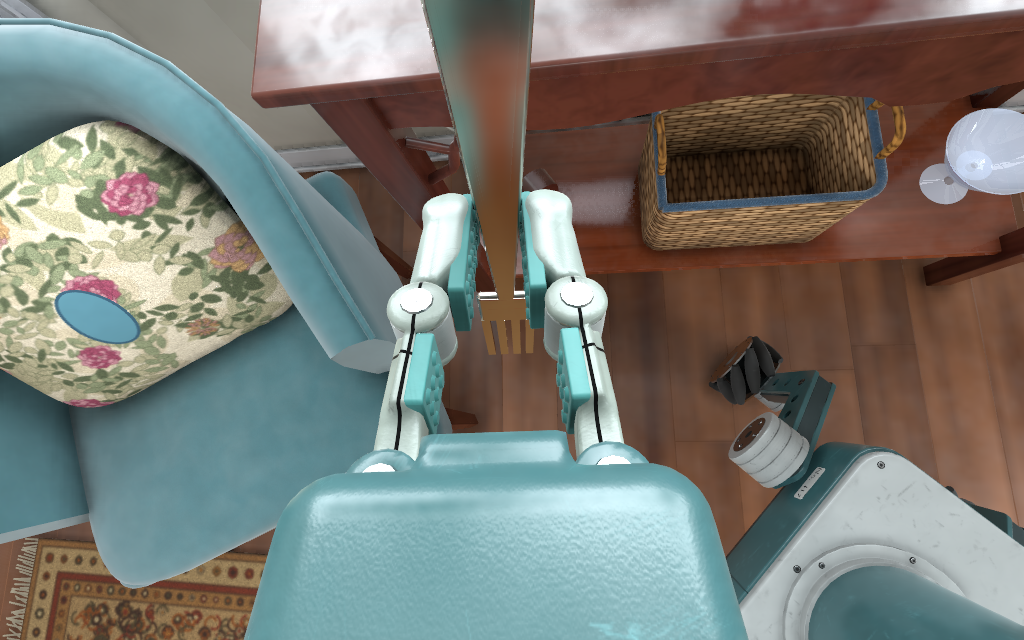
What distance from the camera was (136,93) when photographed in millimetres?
435

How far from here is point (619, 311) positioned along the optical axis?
42.90 inches

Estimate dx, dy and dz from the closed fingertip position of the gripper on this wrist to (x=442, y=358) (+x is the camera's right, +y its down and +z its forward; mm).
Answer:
(-12, 28, -16)

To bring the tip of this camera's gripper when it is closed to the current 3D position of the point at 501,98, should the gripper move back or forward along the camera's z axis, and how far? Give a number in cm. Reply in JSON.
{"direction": "back", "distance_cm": 3.1}

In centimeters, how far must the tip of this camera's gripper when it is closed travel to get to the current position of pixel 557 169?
90.5

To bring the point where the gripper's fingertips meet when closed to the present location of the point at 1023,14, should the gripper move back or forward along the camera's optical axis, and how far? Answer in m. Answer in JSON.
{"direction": "forward", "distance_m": 0.162}

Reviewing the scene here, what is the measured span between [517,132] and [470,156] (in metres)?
0.012

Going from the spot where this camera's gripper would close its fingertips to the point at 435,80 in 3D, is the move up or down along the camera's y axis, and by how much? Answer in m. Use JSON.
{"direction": "up", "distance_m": 0.150}

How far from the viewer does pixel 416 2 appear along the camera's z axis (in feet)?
1.113

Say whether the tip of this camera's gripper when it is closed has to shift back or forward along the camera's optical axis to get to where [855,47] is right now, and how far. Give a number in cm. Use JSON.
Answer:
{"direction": "forward", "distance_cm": 18.6}

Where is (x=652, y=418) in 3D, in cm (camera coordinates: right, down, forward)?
(31.2, 21.9, 103.8)

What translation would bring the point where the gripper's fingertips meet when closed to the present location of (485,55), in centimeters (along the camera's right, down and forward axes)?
(-0.1, -2.6, -3.9)

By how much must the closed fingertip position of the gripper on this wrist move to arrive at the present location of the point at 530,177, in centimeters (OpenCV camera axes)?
(3.6, -23.5, 71.8)

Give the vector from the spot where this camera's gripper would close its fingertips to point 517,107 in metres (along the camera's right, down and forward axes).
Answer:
(0.004, -0.022, -0.029)

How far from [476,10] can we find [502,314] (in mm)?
119

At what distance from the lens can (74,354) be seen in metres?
0.580

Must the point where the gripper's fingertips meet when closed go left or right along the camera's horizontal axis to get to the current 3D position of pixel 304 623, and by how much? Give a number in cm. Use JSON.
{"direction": "left", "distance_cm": 1.9}

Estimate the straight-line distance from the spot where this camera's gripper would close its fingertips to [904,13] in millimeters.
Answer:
343

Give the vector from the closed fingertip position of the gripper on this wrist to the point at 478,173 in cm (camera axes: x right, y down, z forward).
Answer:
(-0.4, -1.4, -1.2)
